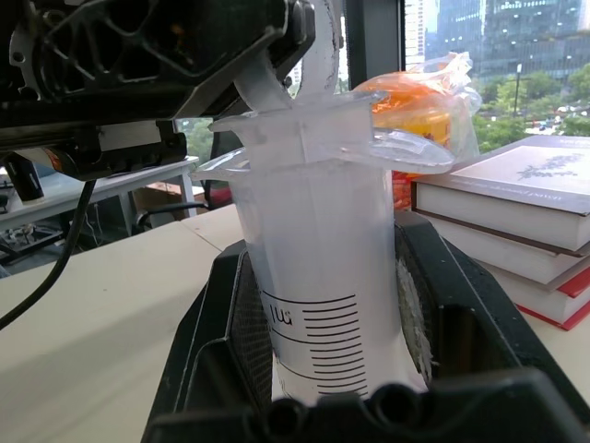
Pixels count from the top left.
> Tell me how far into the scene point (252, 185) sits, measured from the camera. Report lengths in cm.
Roughly 7.4 centimetres from the viewpoint.
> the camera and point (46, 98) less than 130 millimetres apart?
Yes
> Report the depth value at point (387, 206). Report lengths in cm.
Roughly 7.8 centimetres.
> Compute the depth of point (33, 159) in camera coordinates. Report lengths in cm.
Around 11.3 centimetres.
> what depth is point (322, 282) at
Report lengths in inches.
It's about 3.0 inches away.
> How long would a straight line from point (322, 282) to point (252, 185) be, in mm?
Around 25 millimetres.
